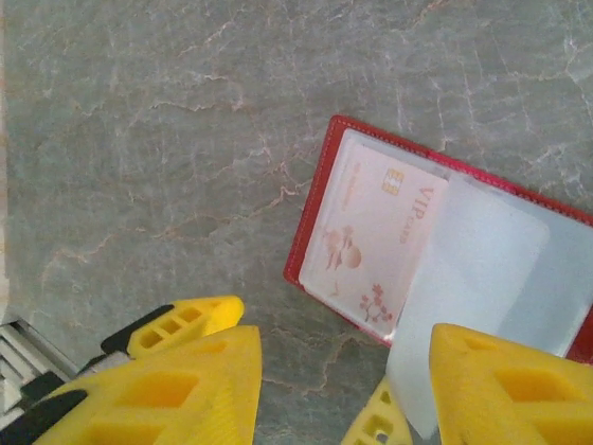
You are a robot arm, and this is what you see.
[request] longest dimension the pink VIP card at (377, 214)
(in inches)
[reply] 3.5 in end to end.
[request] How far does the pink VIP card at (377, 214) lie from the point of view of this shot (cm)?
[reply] 21.3 cm or so.
